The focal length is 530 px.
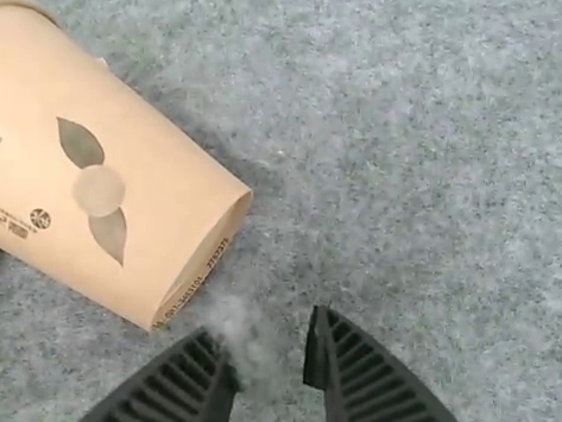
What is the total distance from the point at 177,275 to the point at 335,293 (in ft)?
0.235

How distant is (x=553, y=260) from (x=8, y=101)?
19.2cm

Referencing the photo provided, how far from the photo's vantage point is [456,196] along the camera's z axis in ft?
0.701

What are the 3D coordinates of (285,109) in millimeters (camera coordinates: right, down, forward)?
(2, -42, 226)

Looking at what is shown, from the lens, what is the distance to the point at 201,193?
14.7 centimetres

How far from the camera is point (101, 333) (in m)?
0.183

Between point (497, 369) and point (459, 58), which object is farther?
point (459, 58)

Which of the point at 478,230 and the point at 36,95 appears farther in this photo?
the point at 478,230

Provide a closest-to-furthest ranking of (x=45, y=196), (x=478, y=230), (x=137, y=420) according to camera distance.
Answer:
(x=137, y=420)
(x=45, y=196)
(x=478, y=230)

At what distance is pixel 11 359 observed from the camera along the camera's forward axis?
0.585 ft

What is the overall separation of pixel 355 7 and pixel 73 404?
20.3 centimetres

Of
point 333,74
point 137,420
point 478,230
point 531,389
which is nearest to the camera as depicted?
point 137,420

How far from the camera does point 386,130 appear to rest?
225 mm

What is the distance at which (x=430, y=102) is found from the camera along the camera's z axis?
232 millimetres

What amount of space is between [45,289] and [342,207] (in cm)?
11.2

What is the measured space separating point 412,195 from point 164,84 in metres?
0.112

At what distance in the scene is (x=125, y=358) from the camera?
0.589ft

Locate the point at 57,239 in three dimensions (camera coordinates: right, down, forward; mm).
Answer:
(-59, 8, 143)

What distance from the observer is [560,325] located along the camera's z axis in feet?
0.636

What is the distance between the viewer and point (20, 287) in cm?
18.9

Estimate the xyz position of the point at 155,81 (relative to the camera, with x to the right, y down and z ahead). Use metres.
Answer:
(-0.052, -0.054, 0.228)

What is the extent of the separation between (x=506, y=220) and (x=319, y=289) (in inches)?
3.20

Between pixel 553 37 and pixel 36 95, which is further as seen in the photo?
pixel 553 37
